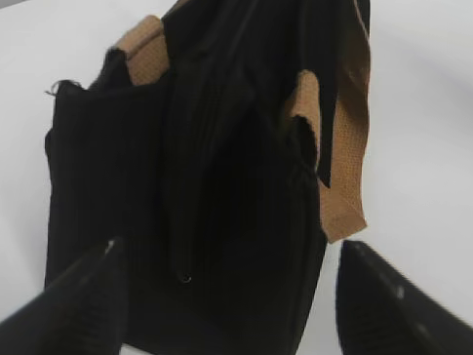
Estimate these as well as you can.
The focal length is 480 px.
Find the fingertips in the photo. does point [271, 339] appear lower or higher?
Lower.
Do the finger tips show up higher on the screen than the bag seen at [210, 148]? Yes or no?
No.
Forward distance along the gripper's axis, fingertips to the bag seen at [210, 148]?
3.3 in.
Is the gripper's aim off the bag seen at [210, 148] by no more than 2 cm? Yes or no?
Yes.
